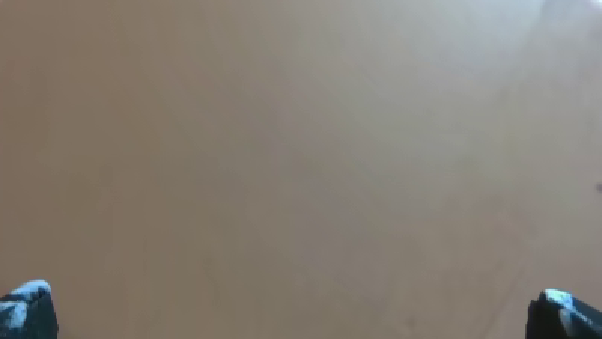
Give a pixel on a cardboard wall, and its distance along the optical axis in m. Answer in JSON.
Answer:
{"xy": [292, 92], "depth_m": 0.655}

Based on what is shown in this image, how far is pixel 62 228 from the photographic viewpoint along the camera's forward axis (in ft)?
2.110

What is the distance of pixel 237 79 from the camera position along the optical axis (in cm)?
65.2

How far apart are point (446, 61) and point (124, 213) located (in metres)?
0.479

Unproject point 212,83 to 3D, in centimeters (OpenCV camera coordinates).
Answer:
(-11.8, -11.6, 65.1)

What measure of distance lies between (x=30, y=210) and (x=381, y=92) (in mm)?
492

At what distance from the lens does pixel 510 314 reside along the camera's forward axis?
0.671m

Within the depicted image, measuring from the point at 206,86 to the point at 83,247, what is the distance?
26.7cm

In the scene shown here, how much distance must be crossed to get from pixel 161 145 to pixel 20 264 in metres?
0.241

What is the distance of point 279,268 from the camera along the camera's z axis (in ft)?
2.150

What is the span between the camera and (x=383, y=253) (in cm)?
66.1

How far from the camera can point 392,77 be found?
660 millimetres

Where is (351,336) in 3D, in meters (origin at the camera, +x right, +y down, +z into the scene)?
(0.066, 0.219, 0.660)

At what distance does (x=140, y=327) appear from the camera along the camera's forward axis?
25.51 inches

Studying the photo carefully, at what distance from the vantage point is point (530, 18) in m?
0.667
